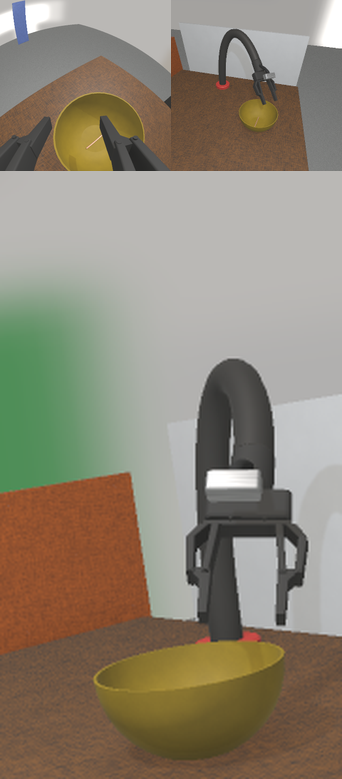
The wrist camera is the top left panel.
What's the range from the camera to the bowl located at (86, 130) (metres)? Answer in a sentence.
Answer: The bowl located at (86, 130) appears at a camera distance of 0.202 m.
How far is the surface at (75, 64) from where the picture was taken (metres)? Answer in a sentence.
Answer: The picture puts the surface at (75, 64) at a depth of 1.773 m.
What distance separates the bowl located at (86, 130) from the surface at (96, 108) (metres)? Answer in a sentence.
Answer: The distance of the bowl located at (86, 130) from the surface at (96, 108) is about 0.063 m.
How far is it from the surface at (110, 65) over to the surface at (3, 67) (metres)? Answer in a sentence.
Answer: The real-world distance between the surface at (110, 65) and the surface at (3, 67) is approximately 2.377 m.
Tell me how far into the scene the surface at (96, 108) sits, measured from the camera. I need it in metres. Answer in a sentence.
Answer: By my estimate, the surface at (96, 108) is 0.218 m from the camera.
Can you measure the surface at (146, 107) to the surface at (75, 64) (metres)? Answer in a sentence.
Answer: The distance from the surface at (146, 107) to the surface at (75, 64) is 1.645 m.
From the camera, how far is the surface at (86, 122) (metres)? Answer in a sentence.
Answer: The distance between the lens and the surface at (86, 122) is 0.213 m.
